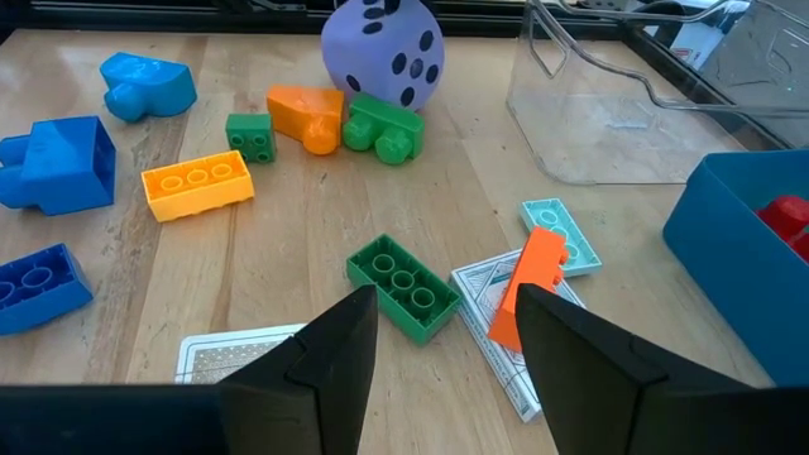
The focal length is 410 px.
### Splitting the image down the middle and listing items per half, on which half's list, left or right, does the dark green brick seen at (248, 128) appear?
left

### Want the dark green brick seen at (248, 128) farther from the image centre? Push it from which side, right or left?
right

